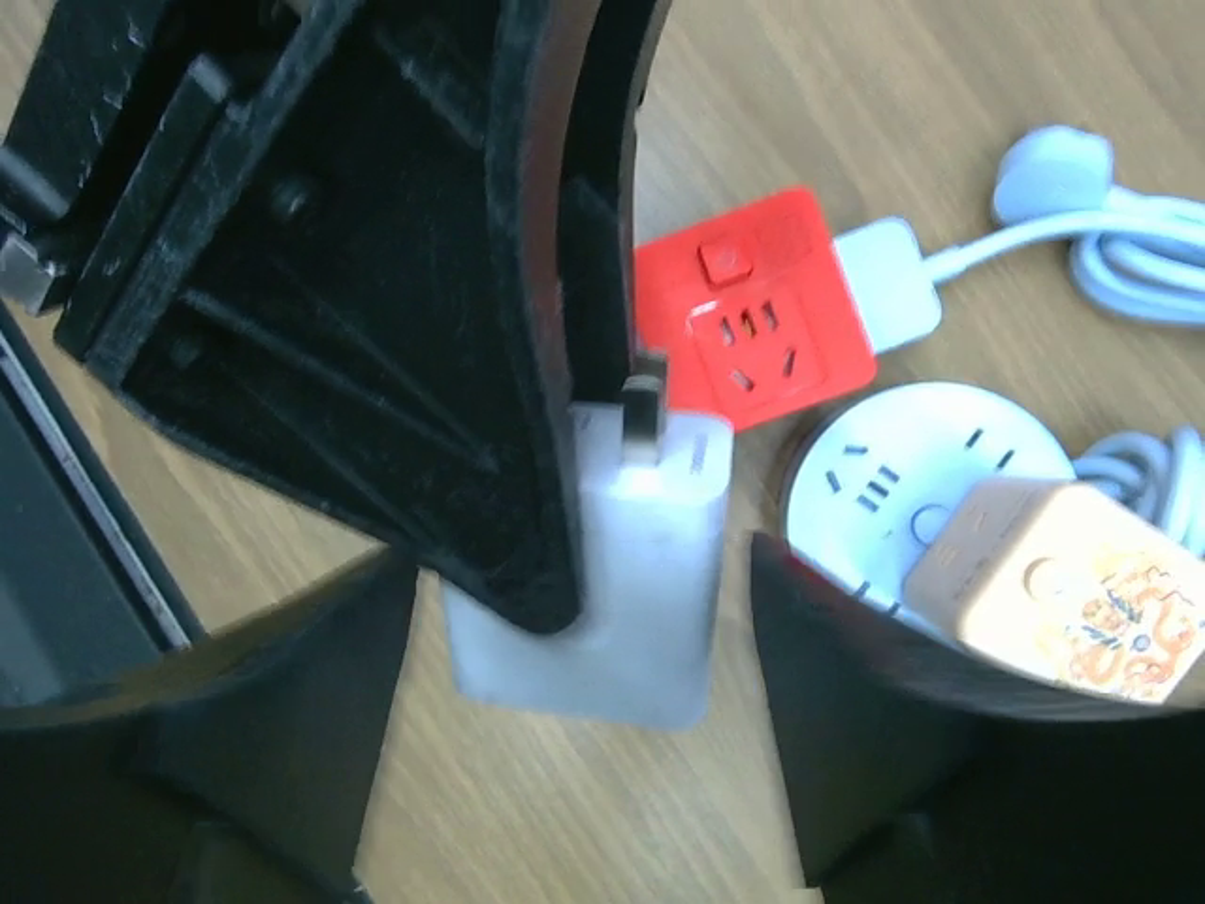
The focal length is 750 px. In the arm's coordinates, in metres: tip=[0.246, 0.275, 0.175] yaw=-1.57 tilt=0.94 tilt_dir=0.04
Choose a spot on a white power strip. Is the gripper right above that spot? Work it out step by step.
White power strip: at (633, 660)
Where the gripper would land: (580, 553)
Error right in the picture ≈ 0.011 m
Error up in the picture ≈ -0.020 m
Picture right, in the arm's axes = (cos(yaw), sin(yaw)) = (cos(-1.57), sin(-1.57)) = (0.001, -1.000)
Picture up, in the arm's axes = (-sin(yaw), cos(yaw)) = (1.000, 0.001)
Move = error right × picture right + error up × picture up = 0.011 × (0.001, -1.000) + (-0.020) × (1.000, 0.001) = (-0.020, -0.011) m
Target = tip + move = (0.246, 0.275) + (-0.020, -0.011) = (0.226, 0.264) m
Distance to move = √((-0.020)² + (-0.011)²) = 0.023 m
Lined up (within 0.02 m)? 0.023 ≥ 0.02, so no
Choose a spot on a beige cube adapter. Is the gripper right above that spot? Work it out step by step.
Beige cube adapter: at (1044, 575)
Where the gripper would land: (580, 553)
Error right in the picture ≈ 0.120 m
Error up in the picture ≈ -0.010 m
Picture right, in the arm's axes = (cos(yaw), sin(yaw)) = (cos(-1.57), sin(-1.57)) = (0.001, -1.000)
Picture up, in the arm's axes = (-sin(yaw), cos(yaw)) = (1.000, 0.001)
Move = error right × picture right + error up × picture up = 0.120 × (0.001, -1.000) + (-0.010) × (1.000, 0.001) = (-0.010, -0.120) m
Target = tip + move = (0.246, 0.275) + (-0.010, -0.120) = (0.236, 0.155) m
Distance to move = √((-0.010)² + (-0.120)²) = 0.120 m
Lined up (within 0.02 m)? 0.120 ≥ 0.02, so no
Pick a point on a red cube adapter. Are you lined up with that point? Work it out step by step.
Red cube adapter: at (742, 292)
Where the gripper would land: (580, 553)
Error right in the picture ≈ 0.041 m
Error up in the picture ≈ 0.068 m
Picture right, in the arm's axes = (cos(yaw), sin(yaw)) = (cos(-1.57), sin(-1.57)) = (0.001, -1.000)
Picture up, in the arm's axes = (-sin(yaw), cos(yaw)) = (1.000, 0.001)
Move = error right × picture right + error up × picture up = 0.041 × (0.001, -1.000) + 0.068 × (1.000, 0.001) = (0.068, -0.041) m
Target = tip + move = (0.246, 0.275) + (0.068, -0.041) = (0.314, 0.234) m
Distance to move = √(0.068² + (-0.041)²) = 0.079 m
Lined up (within 0.02 m)? 0.079 ≥ 0.02, so no
